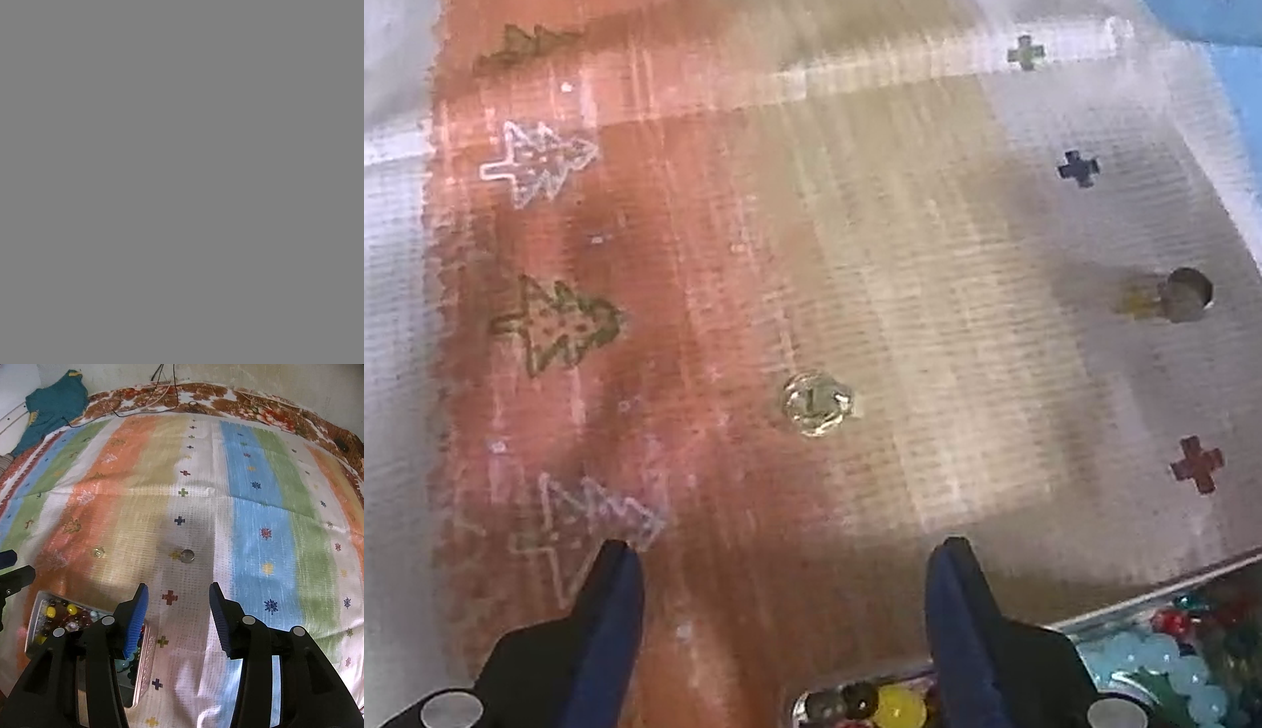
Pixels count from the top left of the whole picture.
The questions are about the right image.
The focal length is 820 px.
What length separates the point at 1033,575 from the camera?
22.8cm

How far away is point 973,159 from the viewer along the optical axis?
0.28 m

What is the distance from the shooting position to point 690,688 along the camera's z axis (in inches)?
8.01

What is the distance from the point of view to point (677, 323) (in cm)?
25.2

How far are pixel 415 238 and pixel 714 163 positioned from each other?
0.11 metres

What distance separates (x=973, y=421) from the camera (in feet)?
0.81

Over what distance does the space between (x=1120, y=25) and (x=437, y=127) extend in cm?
27.8

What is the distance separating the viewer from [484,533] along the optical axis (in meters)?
0.21

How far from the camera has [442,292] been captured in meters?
0.25

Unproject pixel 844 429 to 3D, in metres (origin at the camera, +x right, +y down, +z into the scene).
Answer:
(0.009, 0.019, 0.242)

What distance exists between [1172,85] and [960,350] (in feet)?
0.53

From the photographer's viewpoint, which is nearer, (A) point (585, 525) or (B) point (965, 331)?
(A) point (585, 525)

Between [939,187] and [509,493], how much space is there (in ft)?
0.57

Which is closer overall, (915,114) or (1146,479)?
(1146,479)

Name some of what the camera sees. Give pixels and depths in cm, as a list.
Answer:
- striped cloth [637, 88]: 28.7 cm

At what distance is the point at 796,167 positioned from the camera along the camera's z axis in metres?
0.28

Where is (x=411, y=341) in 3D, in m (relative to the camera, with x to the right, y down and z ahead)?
(-0.127, -0.007, 0.237)

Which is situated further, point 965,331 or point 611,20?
point 611,20
